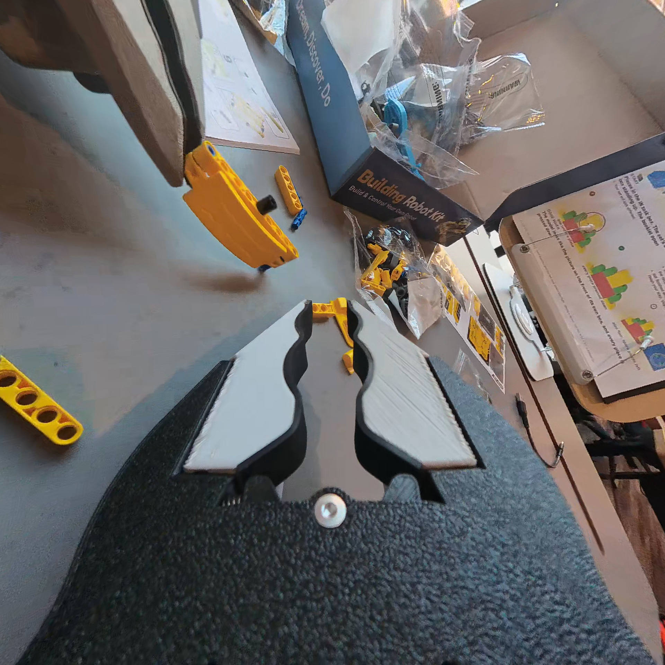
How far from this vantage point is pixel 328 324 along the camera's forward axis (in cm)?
20.0

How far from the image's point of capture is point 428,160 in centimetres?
31.9

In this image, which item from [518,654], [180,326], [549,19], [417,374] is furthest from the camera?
[549,19]

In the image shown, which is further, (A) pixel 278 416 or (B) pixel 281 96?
(B) pixel 281 96

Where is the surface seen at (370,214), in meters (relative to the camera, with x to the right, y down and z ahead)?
(0.040, -0.124, 0.294)

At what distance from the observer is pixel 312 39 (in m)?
0.28

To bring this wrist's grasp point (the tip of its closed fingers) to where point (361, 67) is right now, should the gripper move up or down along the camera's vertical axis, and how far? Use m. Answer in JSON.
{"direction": "up", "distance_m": 0.235}

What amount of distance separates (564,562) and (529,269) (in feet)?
1.47

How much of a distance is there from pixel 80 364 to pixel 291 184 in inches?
7.18

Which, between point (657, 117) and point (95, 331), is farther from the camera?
point (657, 117)

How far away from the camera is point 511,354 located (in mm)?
437

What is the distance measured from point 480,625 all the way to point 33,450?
0.13m

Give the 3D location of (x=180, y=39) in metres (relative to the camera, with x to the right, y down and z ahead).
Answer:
(-0.062, -0.120, 0.114)

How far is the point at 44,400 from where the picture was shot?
3.58 inches

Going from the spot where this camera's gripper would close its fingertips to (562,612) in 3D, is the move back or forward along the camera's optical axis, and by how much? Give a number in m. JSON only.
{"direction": "back", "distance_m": 0.112}

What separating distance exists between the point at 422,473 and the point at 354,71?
1.045 ft

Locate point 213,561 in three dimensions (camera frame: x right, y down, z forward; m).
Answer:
(-0.019, 0.037, 0.045)

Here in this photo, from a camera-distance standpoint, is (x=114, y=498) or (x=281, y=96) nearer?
(x=114, y=498)

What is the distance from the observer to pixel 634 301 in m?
0.37

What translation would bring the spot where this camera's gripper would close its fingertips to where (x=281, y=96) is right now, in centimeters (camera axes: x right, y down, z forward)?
(-4.9, -21.6, 11.8)

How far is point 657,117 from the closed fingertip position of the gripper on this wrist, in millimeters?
507

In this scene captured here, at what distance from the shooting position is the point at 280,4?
0.906 feet

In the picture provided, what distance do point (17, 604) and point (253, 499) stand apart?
8.8cm

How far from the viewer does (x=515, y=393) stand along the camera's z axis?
1.273 ft

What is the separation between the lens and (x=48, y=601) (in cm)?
8.2

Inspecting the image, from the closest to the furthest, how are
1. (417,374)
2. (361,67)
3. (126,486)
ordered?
(126,486) < (417,374) < (361,67)

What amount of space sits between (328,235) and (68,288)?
6.92 inches
